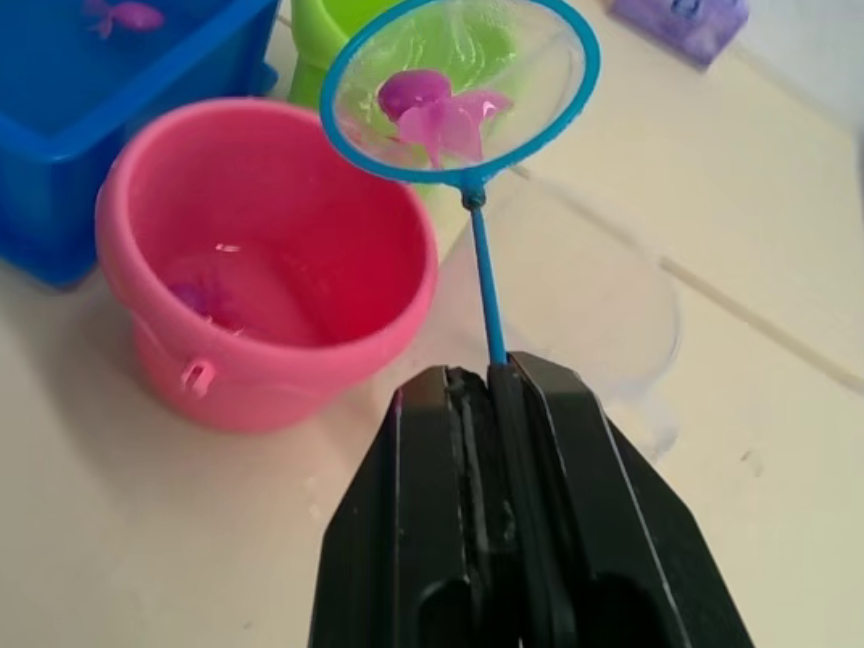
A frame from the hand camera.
width of the pink bucket located at column 271, row 268? Give it in inches. Tell me briefly.
Around 4.0 in, I'd say.
What is the Euclidean distance between the pink bucket located at column 271, row 268 and the magenta toy fish located at column 432, row 118? Give it in inches. Tell me briefly.
About 4.9 in, straight-line.
What's the depth of the magenta toy fish located at column 432, row 118 in this frame? Give it in inches. Tell me briefly.
About 7.1 in from the camera.
